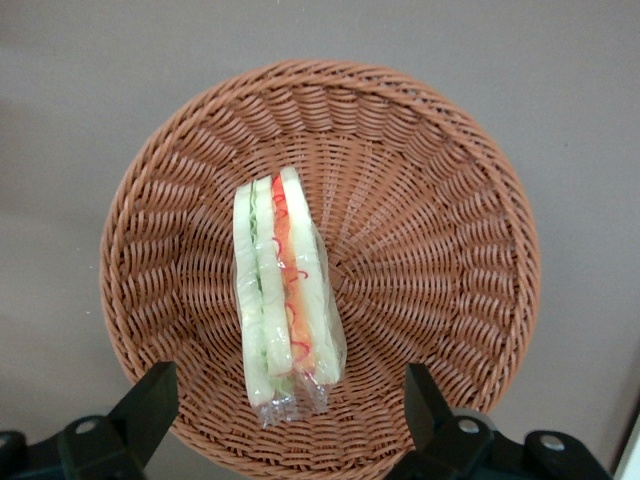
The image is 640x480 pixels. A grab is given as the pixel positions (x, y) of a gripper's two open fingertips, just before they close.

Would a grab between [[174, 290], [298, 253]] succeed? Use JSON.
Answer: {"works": false, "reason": "finger_hits_object"}

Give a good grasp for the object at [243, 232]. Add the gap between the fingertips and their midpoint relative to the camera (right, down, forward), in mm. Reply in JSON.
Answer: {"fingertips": [[216, 327], [354, 294]], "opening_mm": 79, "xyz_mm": [-21, 36, 214]}

